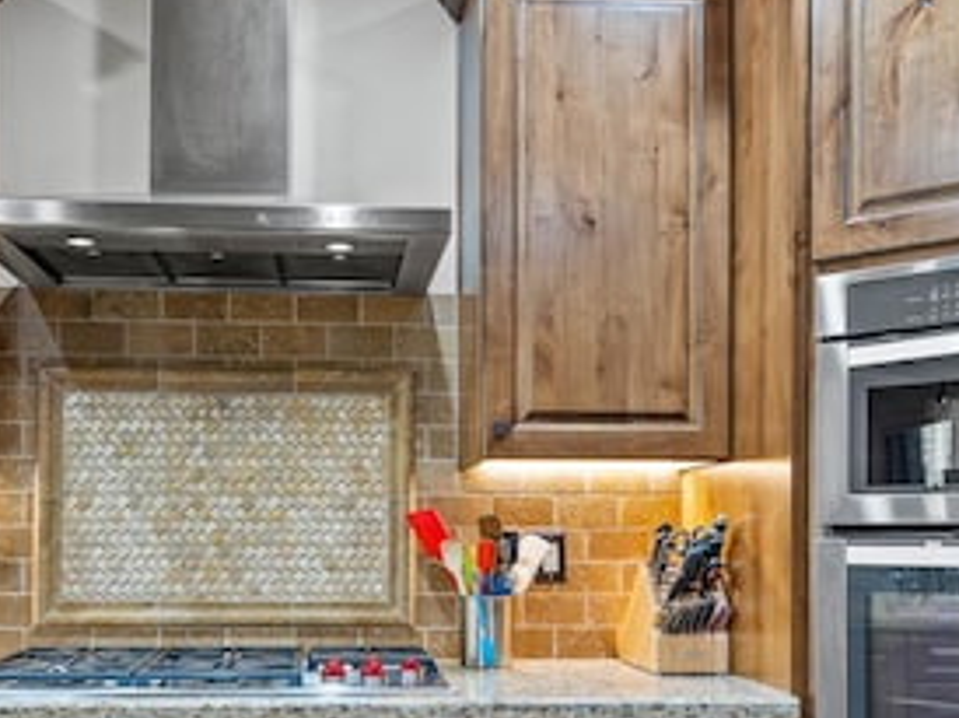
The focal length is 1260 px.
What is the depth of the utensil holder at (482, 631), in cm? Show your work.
Opposite edges: (486, 594), (486, 669)
Real size: about 17.0 cm
Size in the image = 669 - 594 = 75 px
Depth = focal length * real size / size in the image = 1260 * 17.0 / 75 = 285.6 cm
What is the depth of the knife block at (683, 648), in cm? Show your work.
Opposite edges: (616, 636), (730, 636)
Real size: about 23.8 cm
Size in the image = 730 - 616 = 114 px
Depth = focal length * real size / size in the image = 1260 * 23.8 / 114 = 263.1 cm
